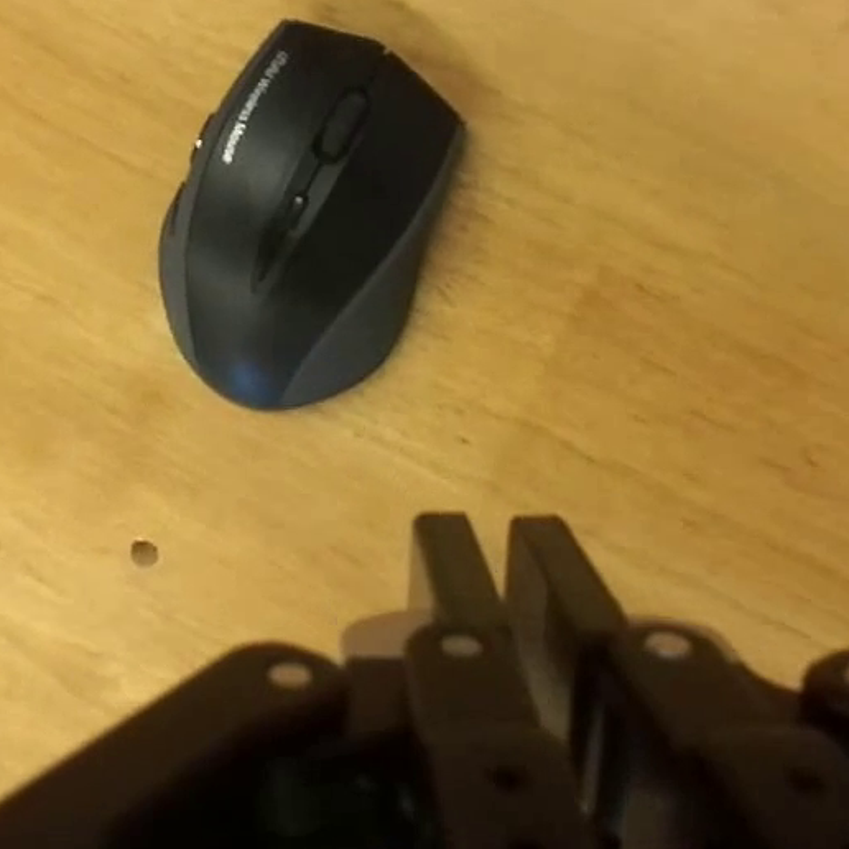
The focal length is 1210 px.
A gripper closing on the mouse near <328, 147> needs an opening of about 6.7 cm.
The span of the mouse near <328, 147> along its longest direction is 10.5 cm.
